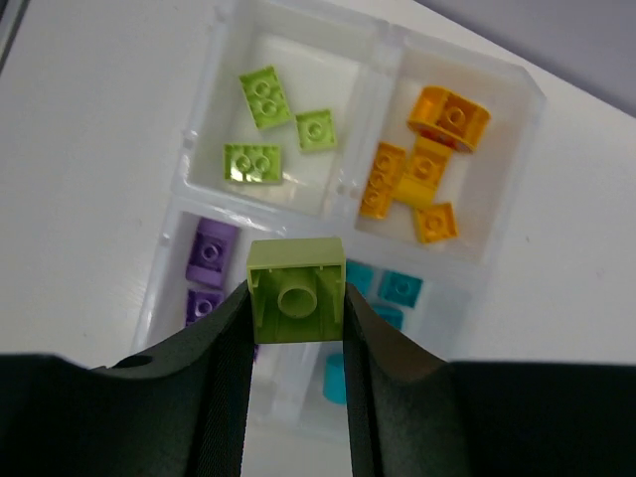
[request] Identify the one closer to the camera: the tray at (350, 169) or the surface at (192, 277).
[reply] The tray at (350, 169).
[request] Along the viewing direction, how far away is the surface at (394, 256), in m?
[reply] 0.283 m.
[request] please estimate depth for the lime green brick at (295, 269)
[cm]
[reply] 13.1 cm.
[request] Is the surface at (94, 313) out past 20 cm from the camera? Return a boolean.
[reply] True
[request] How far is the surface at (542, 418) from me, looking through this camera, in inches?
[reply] 1.2 in.
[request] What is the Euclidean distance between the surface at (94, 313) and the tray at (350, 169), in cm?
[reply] 26.8 cm.
